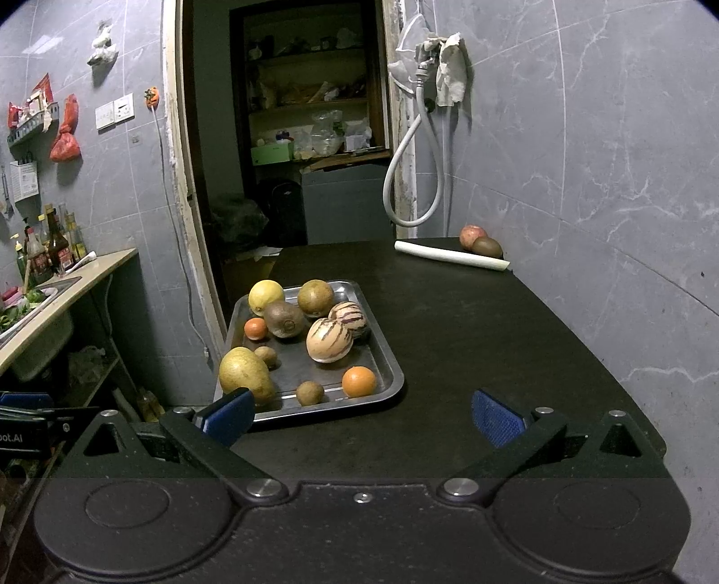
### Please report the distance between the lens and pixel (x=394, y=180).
Pixel (x=394, y=180) is at a depth of 105.3 cm.

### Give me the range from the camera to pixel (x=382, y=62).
The depth of pixel (x=382, y=62) is 173.6 cm.

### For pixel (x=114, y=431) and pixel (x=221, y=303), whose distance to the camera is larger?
Of pixel (x=114, y=431) and pixel (x=221, y=303), the camera is farther from pixel (x=221, y=303).

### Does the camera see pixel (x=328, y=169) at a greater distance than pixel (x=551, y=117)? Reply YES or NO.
YES.

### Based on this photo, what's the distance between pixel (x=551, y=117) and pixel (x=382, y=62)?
In the real scene, pixel (x=551, y=117) and pixel (x=382, y=62) are separated by 189.1 cm, point to point.

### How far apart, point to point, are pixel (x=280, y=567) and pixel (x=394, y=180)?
Taking depth into account, pixel (x=280, y=567) and pixel (x=394, y=180) are 112.7 cm apart.

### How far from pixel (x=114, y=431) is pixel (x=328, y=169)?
The vector from pixel (x=328, y=169) to pixel (x=114, y=431) has a length of 141.5 cm.

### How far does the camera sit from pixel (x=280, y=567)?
Pixel (x=280, y=567) is at a depth of 3.7 cm.

